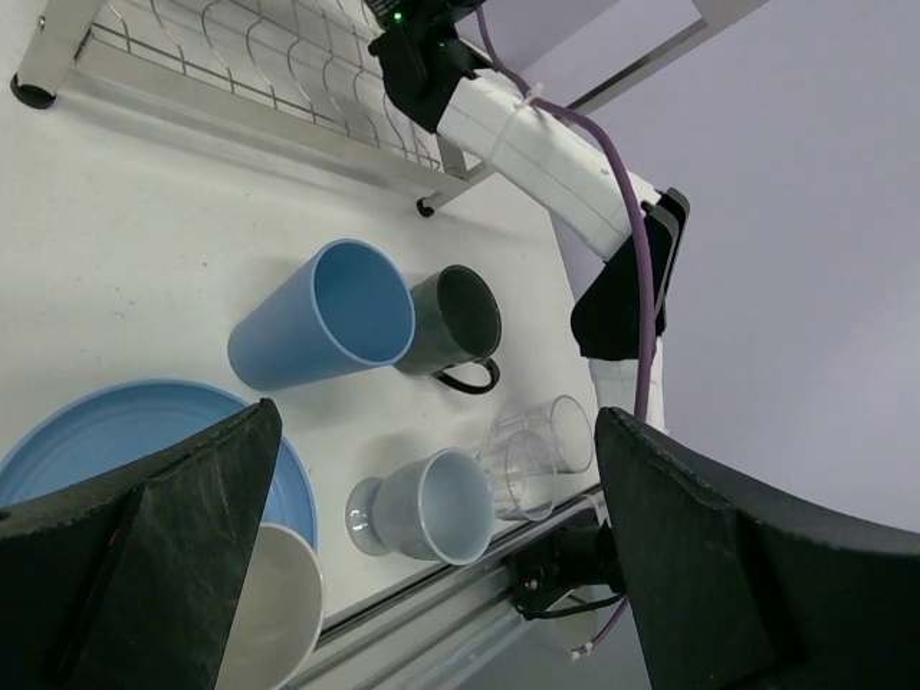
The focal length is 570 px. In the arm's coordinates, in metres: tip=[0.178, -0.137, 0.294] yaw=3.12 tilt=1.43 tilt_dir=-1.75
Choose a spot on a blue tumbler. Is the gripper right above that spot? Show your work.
Blue tumbler: pixel (339, 316)
Going straight down, the gripper lands at: (73, 527)
Offset right in the picture ≈ 0.114 m
Offset up in the picture ≈ 0.165 m
Picture right, in the arm's axes = (cos(yaw), sin(yaw)) = (cos(3.12), sin(3.12)) = (-1.000, 0.022)
Picture up, in the arm's axes = (-sin(yaw), cos(yaw)) = (-0.022, -1.000)
Move = offset right × picture right + offset up × picture up = 0.114 × (-1.000, 0.022) + 0.165 × (-0.022, -1.000) = (-0.118, -0.162) m
New position = tip + move = (0.178, -0.137) + (-0.118, -0.162) = (0.060, -0.299) m
Distance to move = √((-0.118)² + (-0.162)²) = 0.200 m
Lined up (within 0.02 m)? 0.200 ≥ 0.02, so no
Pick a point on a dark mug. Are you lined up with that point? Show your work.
Dark mug: pixel (457, 316)
Going straight down, the gripper lands at: (73, 527)
Offset right in the picture ≈ 0.244 m
Offset up in the picture ≈ 0.222 m
Picture right, in the arm's axes = (cos(yaw), sin(yaw)) = (cos(3.12), sin(3.12)) = (-1.000, 0.022)
Picture up, in the arm's axes = (-sin(yaw), cos(yaw)) = (-0.022, -1.000)
Move = offset right × picture right + offset up × picture up = 0.244 × (-1.000, 0.022) + 0.222 × (-0.022, -1.000) = (-0.249, -0.217) m
New position = tip + move = (0.178, -0.137) + (-0.249, -0.217) = (-0.071, -0.354) m
Distance to move = √((-0.249)² + (-0.217)²) = 0.330 m
Lined up (within 0.02 m)? 0.330 ≥ 0.02, so no
